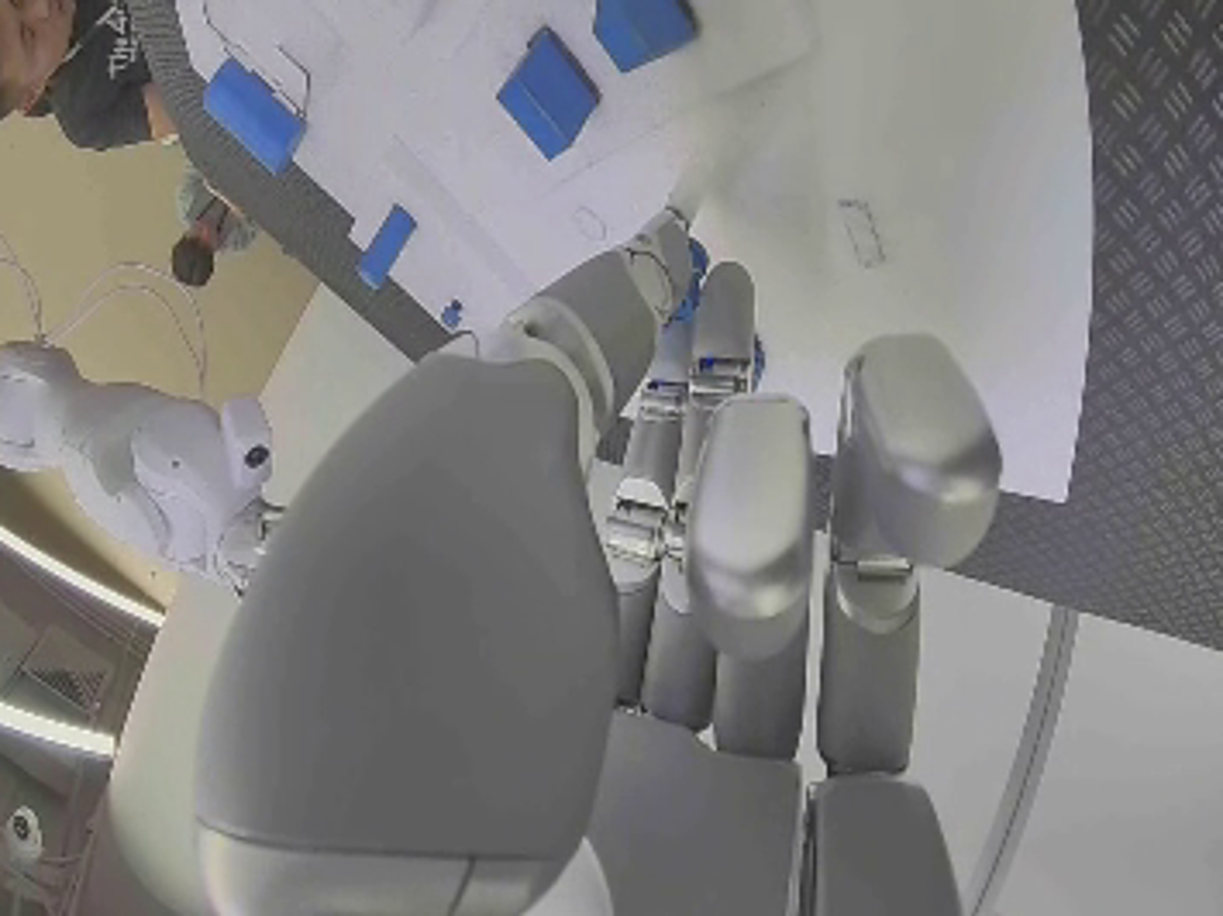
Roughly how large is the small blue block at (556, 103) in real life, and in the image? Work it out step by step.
True size ≈ 2.0 cm
Edge pixels: (521, 60), (578, 129)
Apparent size = √((578 - 521)² + (129 - 60)²) = 89 px
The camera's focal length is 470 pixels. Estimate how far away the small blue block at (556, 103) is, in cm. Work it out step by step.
Distance = focal length × true size / apparent size = 470 × 2.0 / 89 = 10.6 cm
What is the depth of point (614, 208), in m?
0.160
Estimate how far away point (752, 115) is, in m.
0.100
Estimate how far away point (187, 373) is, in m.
1.887
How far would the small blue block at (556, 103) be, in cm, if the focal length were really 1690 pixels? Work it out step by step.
Distance = focal length × true size / apparent size = 1690 × 2.0 / 89 = 38.0 cm
